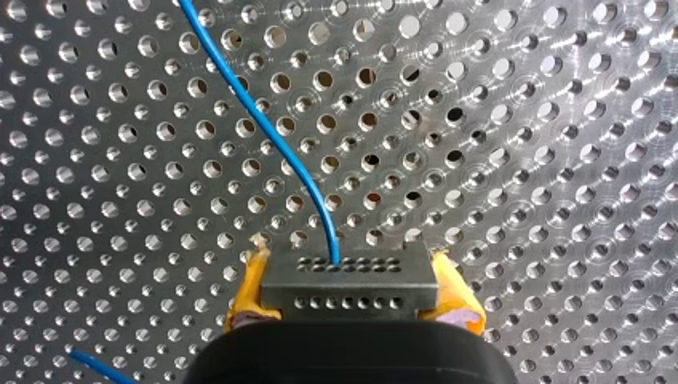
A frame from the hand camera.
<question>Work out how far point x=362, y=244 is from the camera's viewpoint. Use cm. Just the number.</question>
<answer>25.0</answer>
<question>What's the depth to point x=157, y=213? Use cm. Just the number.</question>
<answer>25.6</answer>
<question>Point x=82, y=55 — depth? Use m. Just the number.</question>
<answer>0.229</answer>
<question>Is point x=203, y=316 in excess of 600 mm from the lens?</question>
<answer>no</answer>
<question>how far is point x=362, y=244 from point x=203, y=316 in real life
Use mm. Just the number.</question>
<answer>103</answer>
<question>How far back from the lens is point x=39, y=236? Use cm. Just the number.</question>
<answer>26.9</answer>
